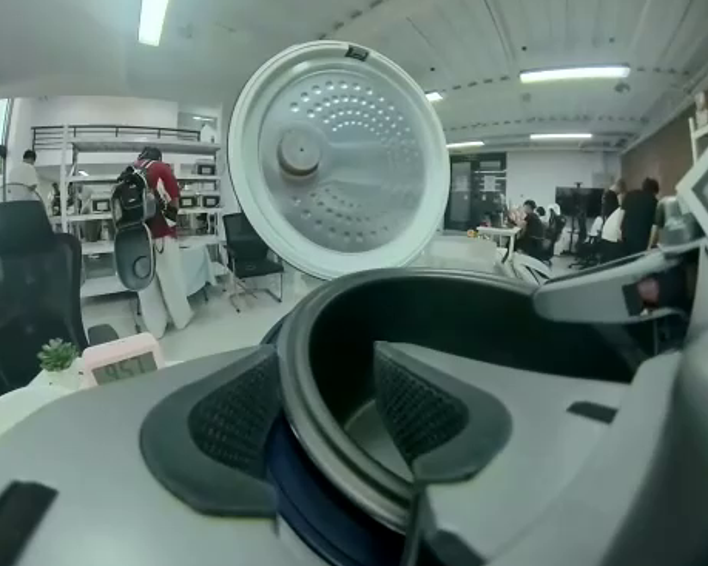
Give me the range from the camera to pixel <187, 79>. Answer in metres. approximately 1.880 metres
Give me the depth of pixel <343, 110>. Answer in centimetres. approximately 20.4 centimetres
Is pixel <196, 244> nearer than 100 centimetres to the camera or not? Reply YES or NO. NO
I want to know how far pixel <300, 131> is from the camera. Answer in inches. approximately 7.3 inches
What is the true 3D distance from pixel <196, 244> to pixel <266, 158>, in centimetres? approximately 256.3 centimetres
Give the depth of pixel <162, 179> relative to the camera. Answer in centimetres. approximately 122.0 centimetres
